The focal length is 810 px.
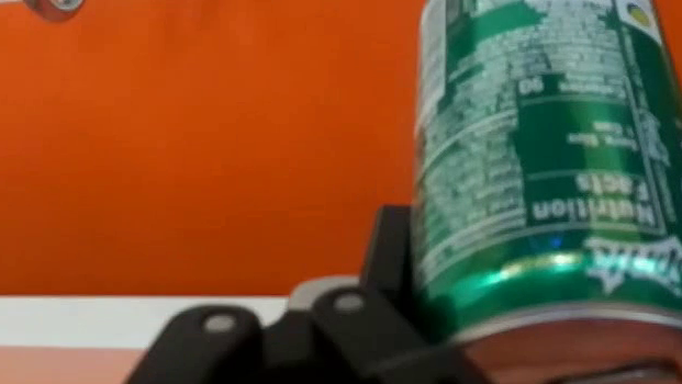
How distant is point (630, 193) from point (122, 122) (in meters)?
0.686

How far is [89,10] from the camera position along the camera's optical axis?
0.824 metres

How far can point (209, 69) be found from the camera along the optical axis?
0.748 meters

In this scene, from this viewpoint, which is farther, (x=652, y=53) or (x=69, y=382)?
(x=69, y=382)

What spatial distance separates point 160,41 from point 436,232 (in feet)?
2.269

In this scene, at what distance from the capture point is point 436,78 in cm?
15.8

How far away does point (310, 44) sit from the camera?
2.378ft

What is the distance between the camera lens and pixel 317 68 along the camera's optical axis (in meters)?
0.712

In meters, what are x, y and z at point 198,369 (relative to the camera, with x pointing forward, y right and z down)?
(0.109, -0.019, 0.023)

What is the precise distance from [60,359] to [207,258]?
22.4cm

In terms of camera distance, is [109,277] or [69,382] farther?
[109,277]

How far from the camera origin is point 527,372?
0.400ft

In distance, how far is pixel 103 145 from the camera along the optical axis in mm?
754

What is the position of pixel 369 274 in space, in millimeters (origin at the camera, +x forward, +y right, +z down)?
(134, 5, 14)

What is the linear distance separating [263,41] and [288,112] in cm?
8.3

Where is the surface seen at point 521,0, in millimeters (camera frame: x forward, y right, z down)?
(154, 35, -37)

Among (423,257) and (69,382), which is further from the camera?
(69,382)

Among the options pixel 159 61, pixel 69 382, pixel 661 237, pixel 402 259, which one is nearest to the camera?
pixel 661 237

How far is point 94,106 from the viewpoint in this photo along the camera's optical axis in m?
0.775

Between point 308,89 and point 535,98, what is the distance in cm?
58.1

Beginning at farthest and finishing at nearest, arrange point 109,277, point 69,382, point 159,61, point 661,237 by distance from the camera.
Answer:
point 159,61 → point 109,277 → point 69,382 → point 661,237

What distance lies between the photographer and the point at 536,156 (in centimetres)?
12.6

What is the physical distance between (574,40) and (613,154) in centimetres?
2.9
